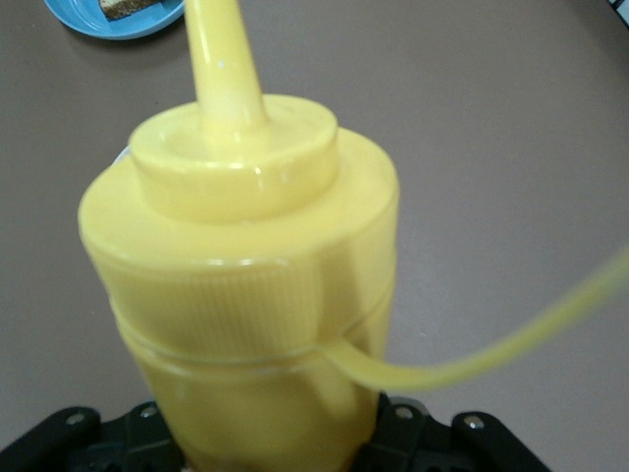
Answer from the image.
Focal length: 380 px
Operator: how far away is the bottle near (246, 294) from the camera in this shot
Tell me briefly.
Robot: From where the picture was taken, the bottle near (246, 294) is about 7.7 cm away.
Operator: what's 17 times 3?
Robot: 51
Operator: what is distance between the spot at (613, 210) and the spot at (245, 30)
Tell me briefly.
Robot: Straight-line distance, the spot at (613, 210) to the spot at (245, 30): 41.2 cm.
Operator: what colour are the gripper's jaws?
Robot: black
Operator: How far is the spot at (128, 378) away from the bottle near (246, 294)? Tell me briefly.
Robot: The spot at (128, 378) and the bottle near (246, 294) are 35.4 cm apart.
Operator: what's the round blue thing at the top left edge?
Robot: it's a blue plate with some food on it.
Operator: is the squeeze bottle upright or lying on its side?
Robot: upright
